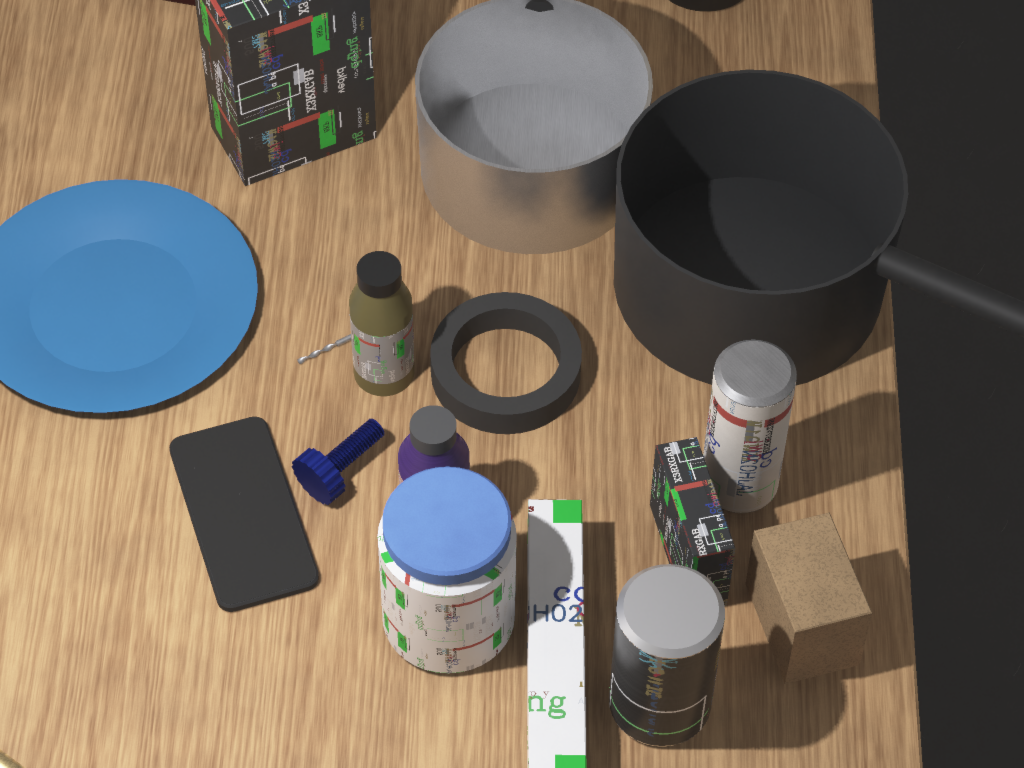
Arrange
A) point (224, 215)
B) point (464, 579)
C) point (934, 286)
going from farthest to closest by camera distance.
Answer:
1. point (224, 215)
2. point (934, 286)
3. point (464, 579)

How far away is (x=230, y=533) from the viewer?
1.739 metres

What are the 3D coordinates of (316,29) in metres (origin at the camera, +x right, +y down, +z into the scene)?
(-0.137, -0.249, 1.827)

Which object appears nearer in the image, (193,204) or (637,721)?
(637,721)

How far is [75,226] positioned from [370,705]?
0.446m

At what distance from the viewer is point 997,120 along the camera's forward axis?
3074 mm

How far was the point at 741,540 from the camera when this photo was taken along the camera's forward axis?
5.741 ft

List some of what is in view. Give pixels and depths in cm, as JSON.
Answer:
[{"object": "can", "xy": [665, 654], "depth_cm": 156.2}, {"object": "box", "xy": [691, 513], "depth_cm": 167.4}]

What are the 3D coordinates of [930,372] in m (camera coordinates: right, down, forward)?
(0.460, -0.013, 2.861)

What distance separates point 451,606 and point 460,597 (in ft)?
0.037

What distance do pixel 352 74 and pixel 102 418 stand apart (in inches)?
12.20

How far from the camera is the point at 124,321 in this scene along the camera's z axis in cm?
184.5

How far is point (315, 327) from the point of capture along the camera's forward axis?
1.849m

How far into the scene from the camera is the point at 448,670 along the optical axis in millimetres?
1679

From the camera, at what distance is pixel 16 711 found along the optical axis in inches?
65.73

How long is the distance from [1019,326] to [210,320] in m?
0.562

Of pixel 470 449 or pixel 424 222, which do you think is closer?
pixel 470 449

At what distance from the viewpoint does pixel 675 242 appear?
1892 mm
